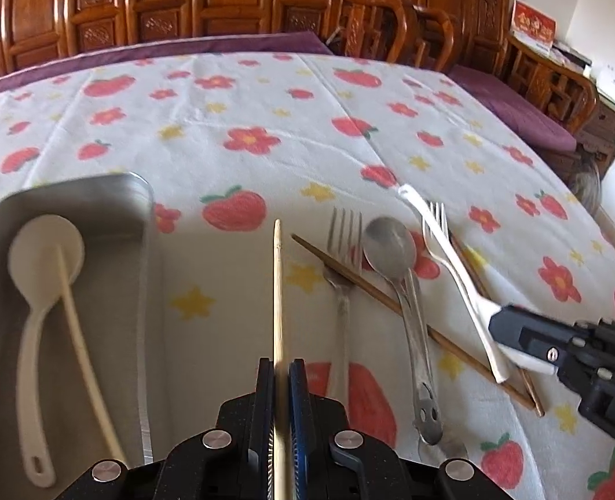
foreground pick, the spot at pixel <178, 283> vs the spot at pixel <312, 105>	The spot at pixel <178, 283>
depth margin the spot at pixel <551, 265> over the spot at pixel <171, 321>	9.6 centimeters
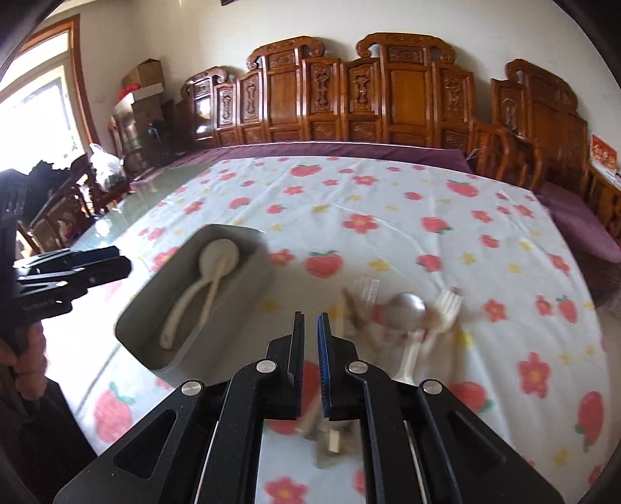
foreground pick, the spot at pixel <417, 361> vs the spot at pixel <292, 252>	The spot at pixel <417, 361>
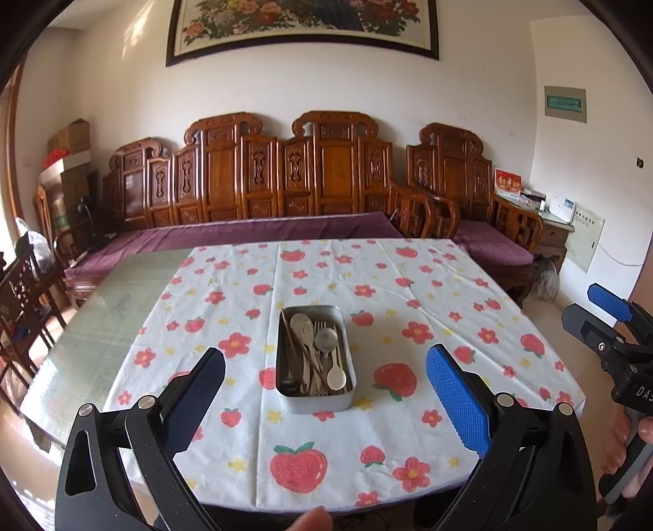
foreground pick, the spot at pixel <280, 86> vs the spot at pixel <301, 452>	The spot at pixel <301, 452>
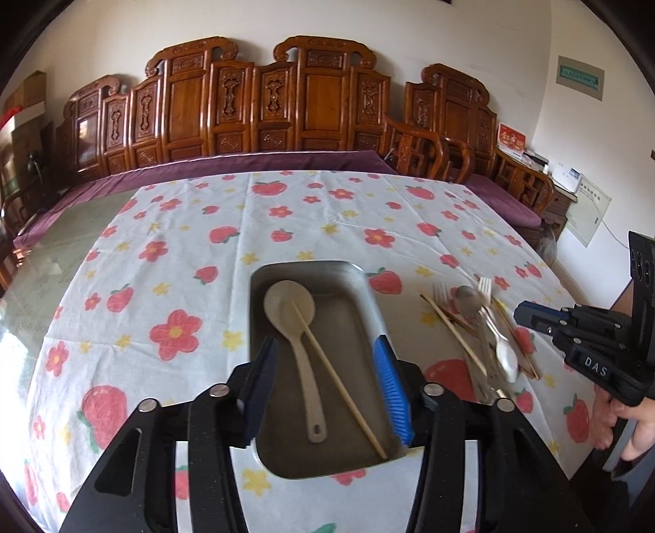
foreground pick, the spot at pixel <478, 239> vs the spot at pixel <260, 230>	The spot at pixel <260, 230>
